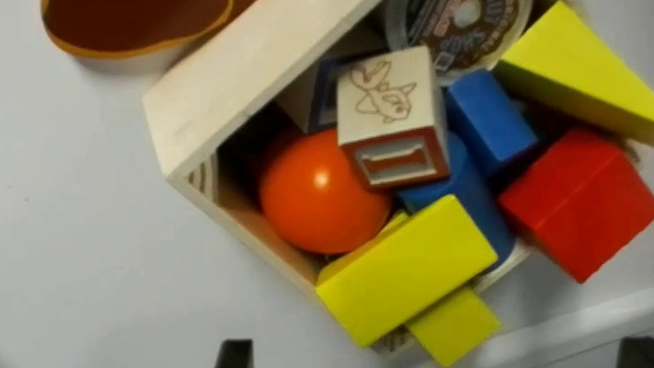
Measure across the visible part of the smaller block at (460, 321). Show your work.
Real size ≈ 2.8 cm
Endpoints: (425, 348), (485, 304)
Size in pixels = √((485 − 425)² + (348 − 304)²) = 74 px
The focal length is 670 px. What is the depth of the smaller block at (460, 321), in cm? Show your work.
Depth = focal length × real size / size in pixels = 670 × 2.8 / 74 = 25.4 cm
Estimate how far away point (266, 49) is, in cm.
20.5
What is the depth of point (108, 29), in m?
0.217
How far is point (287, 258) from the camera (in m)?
0.239
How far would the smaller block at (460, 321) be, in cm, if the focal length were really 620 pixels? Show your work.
Depth = focal length × real size / size in pixels = 620 × 2.8 / 74 = 23.5 cm
